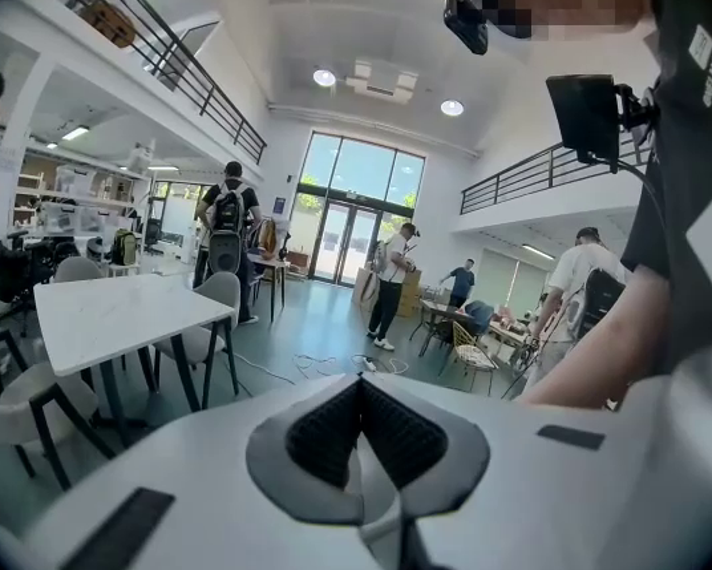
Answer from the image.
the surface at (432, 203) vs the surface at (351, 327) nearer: surface at (351, 327)
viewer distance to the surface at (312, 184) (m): 4.85
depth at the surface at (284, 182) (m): 4.65
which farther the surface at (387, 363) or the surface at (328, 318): surface at (328, 318)
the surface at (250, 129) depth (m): 3.56
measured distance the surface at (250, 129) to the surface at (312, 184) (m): 2.05
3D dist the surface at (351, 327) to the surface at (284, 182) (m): 4.07
